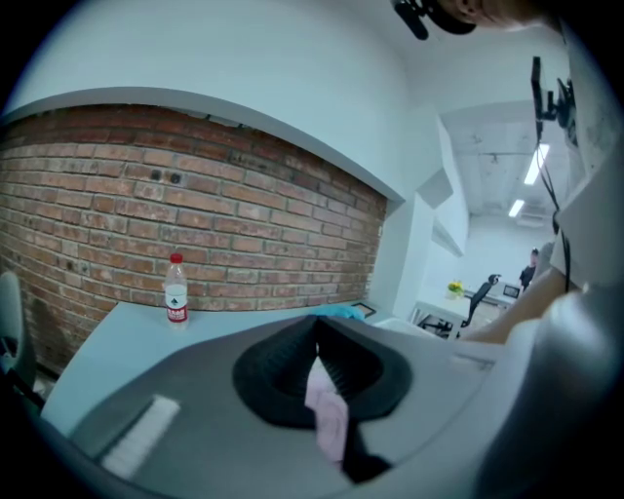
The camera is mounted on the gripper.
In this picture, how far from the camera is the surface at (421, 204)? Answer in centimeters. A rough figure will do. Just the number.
81
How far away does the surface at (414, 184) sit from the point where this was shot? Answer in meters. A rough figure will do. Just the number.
0.74
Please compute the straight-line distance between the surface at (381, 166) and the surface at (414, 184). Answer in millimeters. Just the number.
296
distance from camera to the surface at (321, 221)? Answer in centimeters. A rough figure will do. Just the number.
65
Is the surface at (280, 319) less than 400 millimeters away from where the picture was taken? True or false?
False
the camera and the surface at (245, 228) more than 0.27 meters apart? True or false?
True
